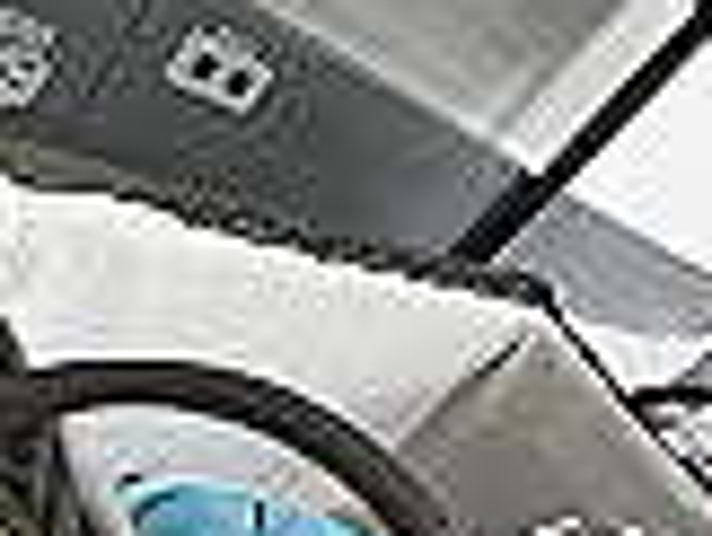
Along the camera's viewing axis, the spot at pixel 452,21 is 61.1 centimetres out.
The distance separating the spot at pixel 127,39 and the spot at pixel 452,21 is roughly 28.5 centimetres.
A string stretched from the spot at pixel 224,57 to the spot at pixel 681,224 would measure 82.8 centimetres.
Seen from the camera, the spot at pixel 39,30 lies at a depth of 38.1 centimetres.
